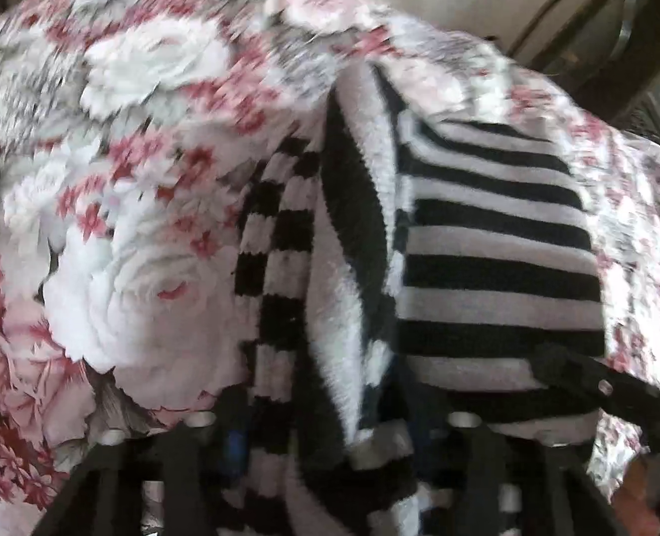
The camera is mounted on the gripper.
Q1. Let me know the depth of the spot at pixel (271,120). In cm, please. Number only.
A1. 15.4

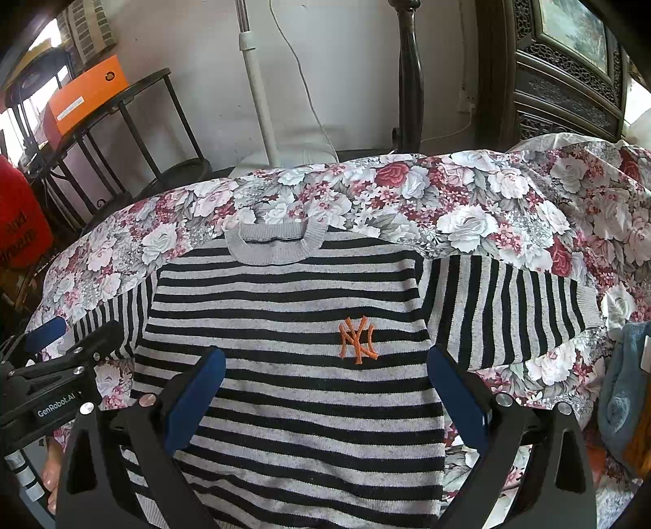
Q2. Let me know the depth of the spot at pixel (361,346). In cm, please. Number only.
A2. 26.9

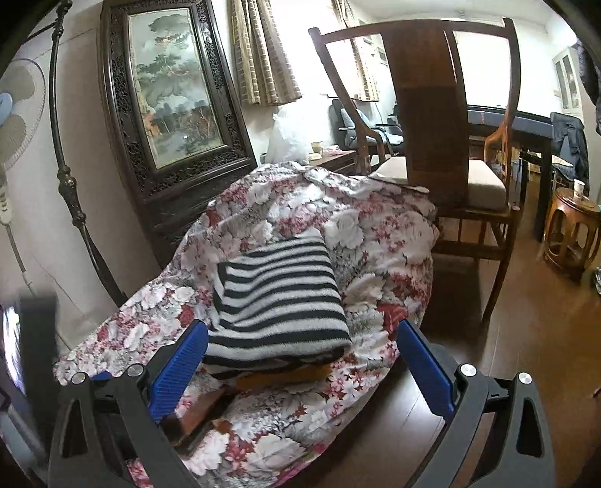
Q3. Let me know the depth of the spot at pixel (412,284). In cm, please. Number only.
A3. 38.4

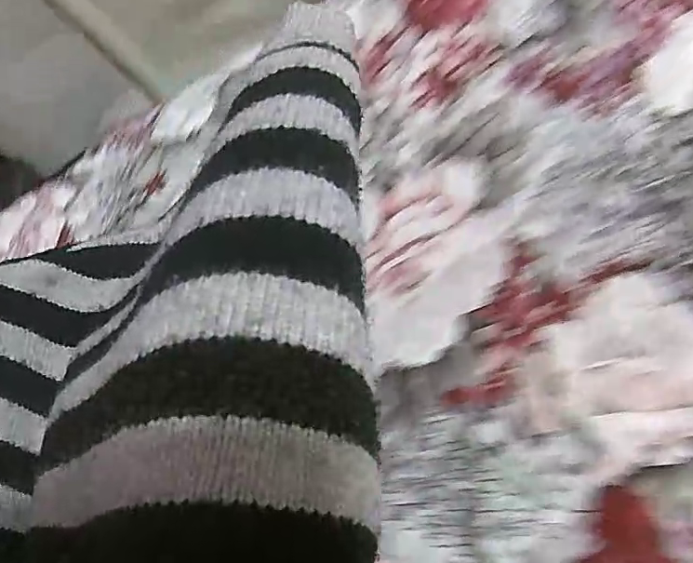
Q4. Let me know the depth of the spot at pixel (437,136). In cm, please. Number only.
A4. 27.1

